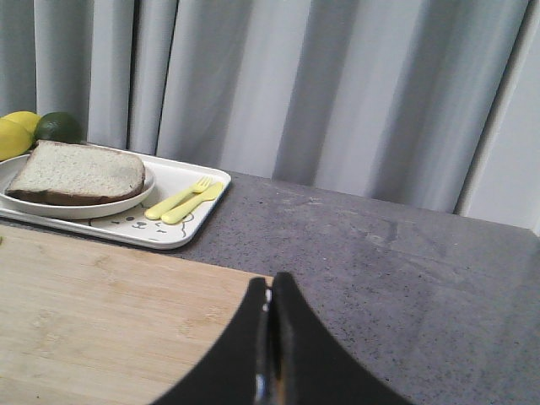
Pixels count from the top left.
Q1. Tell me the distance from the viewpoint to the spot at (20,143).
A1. Around 0.613 metres.

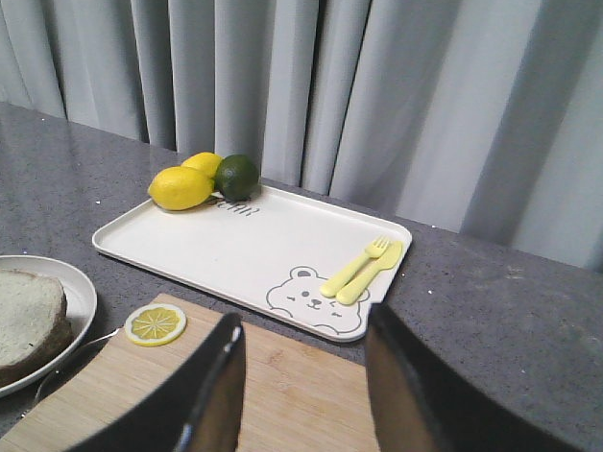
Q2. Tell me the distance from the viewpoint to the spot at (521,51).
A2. Around 0.591 metres.

